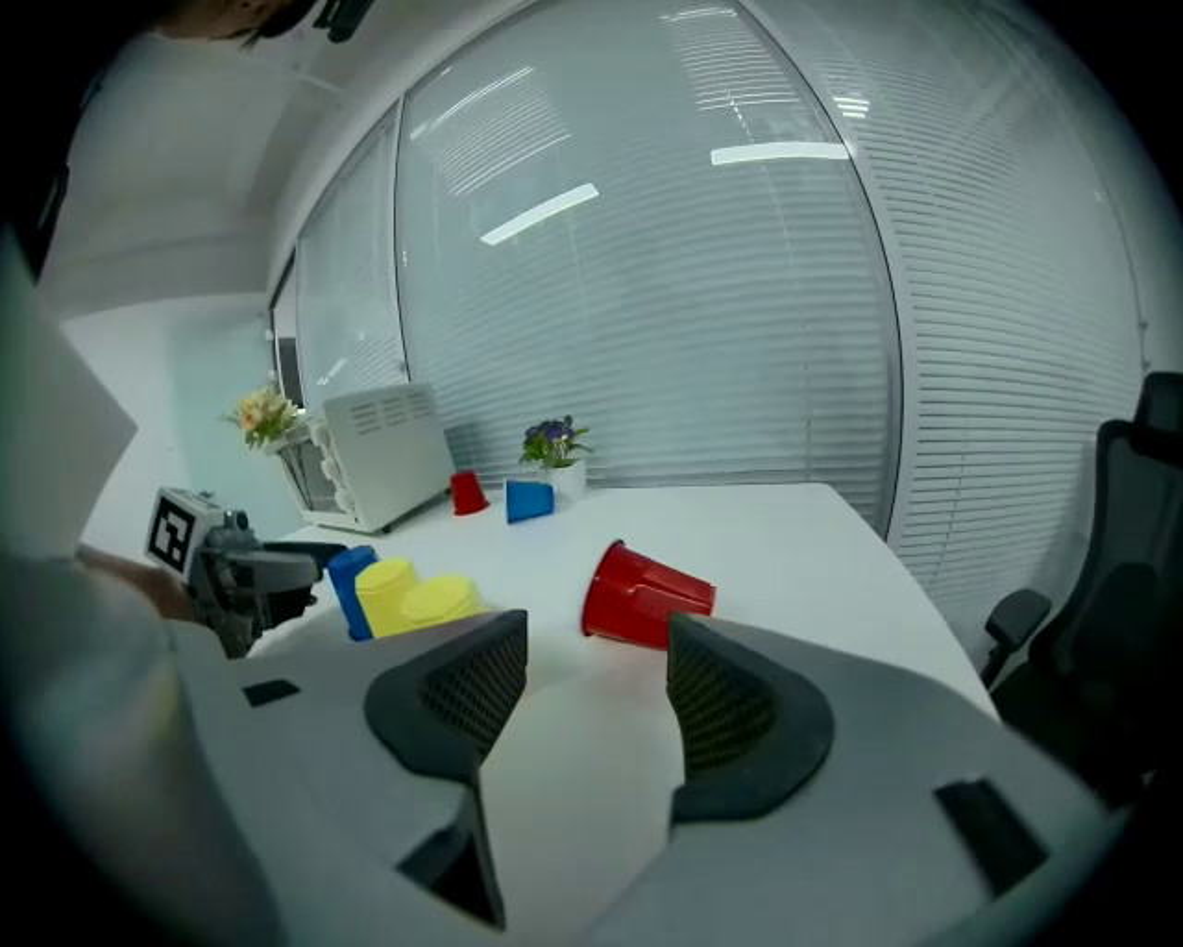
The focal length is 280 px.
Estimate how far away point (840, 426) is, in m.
0.369
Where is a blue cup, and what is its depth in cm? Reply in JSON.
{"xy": [527, 502], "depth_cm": 42.4}
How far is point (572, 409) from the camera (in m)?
0.551
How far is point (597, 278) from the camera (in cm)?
45.2
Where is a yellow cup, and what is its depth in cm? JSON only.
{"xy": [440, 600], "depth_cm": 14.3}
